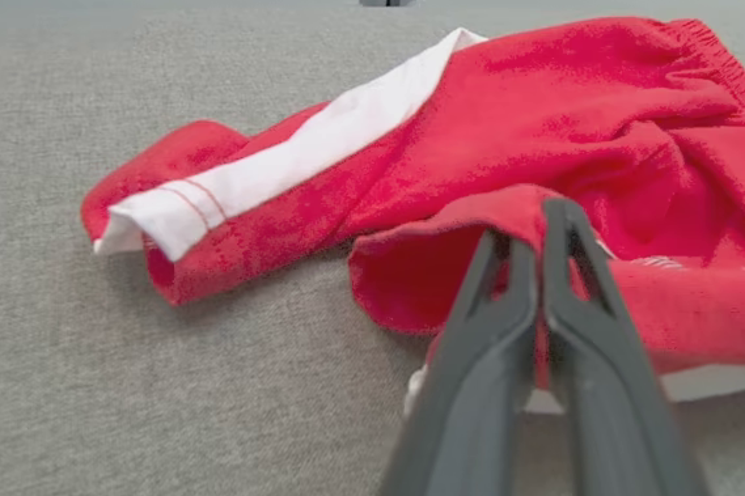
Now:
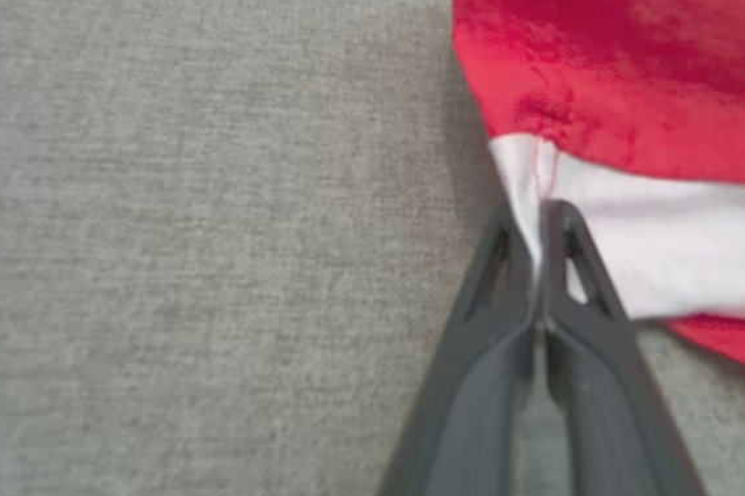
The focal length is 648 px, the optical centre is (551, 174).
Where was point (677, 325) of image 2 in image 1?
out of view
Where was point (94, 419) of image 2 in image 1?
out of view
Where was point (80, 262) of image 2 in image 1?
out of view
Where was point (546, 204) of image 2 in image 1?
on the gripper
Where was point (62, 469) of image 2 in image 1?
out of view
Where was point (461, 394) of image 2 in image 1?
on the gripper
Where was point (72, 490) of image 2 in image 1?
out of view
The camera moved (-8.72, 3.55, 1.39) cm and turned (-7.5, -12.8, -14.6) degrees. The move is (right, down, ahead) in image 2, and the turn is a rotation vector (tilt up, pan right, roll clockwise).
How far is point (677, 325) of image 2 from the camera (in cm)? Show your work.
Match in image 1: out of view, so can't triangulate
Estimated depth ~ 11.5 cm
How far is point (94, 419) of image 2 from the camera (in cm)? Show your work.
Match in image 1: out of view, so can't triangulate
Estimated depth ~ 8.3 cm
